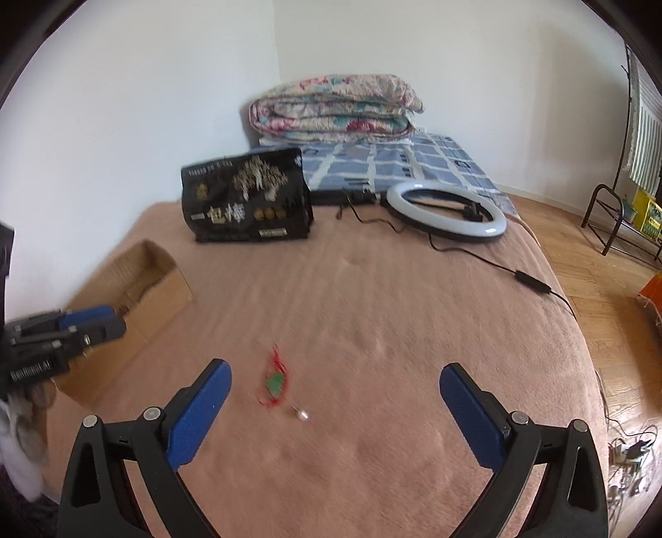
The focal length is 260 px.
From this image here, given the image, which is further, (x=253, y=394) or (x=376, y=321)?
(x=376, y=321)

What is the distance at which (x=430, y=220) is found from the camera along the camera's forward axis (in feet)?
1.258

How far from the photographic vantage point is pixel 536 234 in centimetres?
99.4

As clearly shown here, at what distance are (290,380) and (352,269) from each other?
0.182 metres

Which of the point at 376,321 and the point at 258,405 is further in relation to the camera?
the point at 376,321

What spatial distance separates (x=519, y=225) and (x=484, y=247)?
0.565 feet

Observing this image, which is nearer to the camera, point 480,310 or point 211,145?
point 480,310

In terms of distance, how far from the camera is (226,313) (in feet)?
1.022

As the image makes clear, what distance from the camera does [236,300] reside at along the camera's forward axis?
32.6 centimetres

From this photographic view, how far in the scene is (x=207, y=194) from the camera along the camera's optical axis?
1.272 feet

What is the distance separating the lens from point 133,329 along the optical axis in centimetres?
24.5

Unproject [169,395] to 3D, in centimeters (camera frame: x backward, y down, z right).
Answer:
(-22.6, 12.2, -18.5)

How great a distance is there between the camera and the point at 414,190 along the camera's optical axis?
520mm

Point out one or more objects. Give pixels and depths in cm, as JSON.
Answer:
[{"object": "green pendant", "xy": [274, 382], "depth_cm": 24.0}, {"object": "blanket", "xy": [393, 331], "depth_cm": 28.0}]

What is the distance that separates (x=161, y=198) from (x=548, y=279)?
987 mm

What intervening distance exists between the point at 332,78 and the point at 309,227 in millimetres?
838

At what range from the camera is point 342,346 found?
10.62 inches

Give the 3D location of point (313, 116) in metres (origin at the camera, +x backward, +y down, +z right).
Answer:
(-0.908, -0.731, -0.083)
